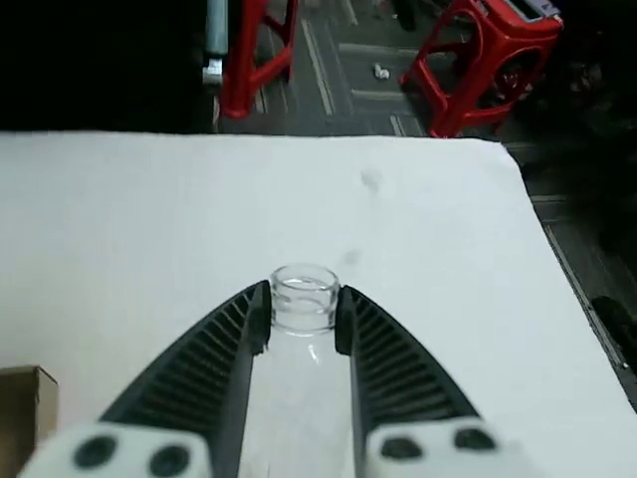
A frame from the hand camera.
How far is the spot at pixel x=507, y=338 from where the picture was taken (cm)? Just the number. 43.0
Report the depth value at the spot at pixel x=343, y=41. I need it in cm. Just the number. 180.1
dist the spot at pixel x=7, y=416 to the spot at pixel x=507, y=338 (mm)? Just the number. 412
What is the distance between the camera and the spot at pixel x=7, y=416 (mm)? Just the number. 308
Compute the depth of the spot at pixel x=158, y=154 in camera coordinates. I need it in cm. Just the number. 44.8
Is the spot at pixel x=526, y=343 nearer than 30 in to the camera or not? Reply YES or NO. YES
